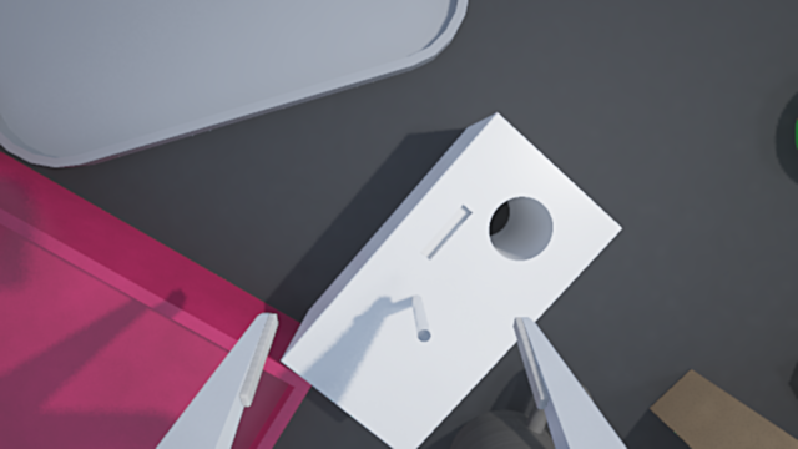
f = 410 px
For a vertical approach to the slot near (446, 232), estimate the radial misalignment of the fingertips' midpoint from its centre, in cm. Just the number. 3
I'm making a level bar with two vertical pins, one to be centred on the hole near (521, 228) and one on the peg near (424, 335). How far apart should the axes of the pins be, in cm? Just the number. 6
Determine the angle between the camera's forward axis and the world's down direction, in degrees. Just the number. 8
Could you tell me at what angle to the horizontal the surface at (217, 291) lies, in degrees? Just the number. 90
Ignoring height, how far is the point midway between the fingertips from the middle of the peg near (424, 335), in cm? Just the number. 2
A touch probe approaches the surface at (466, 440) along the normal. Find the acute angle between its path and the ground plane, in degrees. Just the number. 5
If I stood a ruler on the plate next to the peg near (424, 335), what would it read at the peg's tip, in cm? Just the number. 4
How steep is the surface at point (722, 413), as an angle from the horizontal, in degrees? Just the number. 90
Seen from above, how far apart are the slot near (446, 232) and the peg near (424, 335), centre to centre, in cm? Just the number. 3
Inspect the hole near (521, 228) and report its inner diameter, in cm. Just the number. 3
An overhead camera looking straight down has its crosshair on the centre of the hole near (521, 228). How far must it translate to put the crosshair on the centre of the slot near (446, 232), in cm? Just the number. 3
